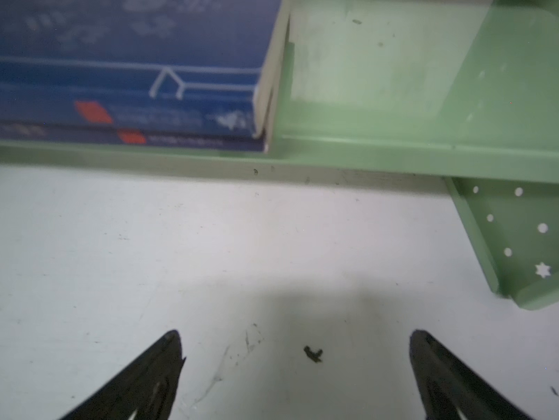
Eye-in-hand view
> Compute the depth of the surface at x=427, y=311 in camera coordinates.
15.8 cm.
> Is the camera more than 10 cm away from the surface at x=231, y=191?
Yes.
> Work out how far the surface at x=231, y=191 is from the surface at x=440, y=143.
17.8 cm.
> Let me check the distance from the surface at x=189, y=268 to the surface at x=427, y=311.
17.4 cm.
